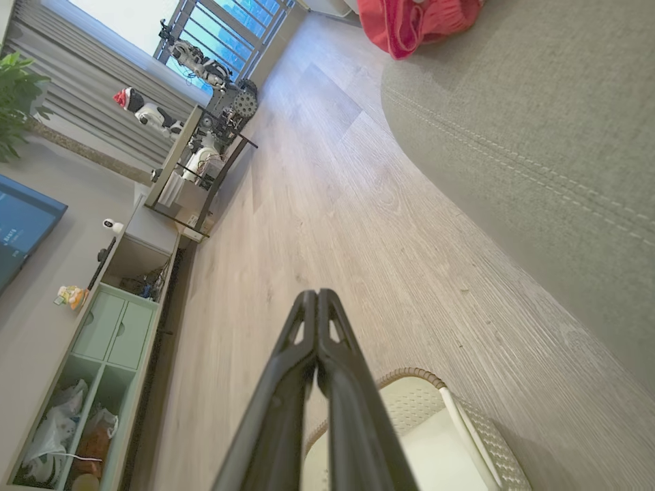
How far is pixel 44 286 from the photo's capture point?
1924 mm

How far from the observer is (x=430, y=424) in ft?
1.56

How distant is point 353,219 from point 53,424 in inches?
55.34

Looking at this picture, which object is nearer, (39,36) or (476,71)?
(476,71)

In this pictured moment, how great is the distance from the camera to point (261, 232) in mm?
1565

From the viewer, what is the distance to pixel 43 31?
2820 mm

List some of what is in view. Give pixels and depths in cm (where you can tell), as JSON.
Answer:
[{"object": "clothing", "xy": [417, 21]}, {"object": "low cabinet", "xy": [104, 354], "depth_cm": 150.5}, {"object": "small table", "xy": [175, 155]}]

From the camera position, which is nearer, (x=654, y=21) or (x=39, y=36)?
(x=654, y=21)

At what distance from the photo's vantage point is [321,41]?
7.279ft

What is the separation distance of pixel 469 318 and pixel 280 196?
45.24 inches

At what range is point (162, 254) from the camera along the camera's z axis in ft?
7.32

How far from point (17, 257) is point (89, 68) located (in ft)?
6.74

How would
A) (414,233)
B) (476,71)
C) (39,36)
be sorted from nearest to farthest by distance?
(476,71)
(414,233)
(39,36)

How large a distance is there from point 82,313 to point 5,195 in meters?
1.34

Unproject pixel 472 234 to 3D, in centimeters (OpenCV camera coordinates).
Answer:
(26.9, -2.0, 64.3)

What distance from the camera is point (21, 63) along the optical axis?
8.327ft

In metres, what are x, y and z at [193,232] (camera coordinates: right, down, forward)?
(-0.954, -0.092, 2.389)

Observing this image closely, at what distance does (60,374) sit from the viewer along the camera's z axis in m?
1.43
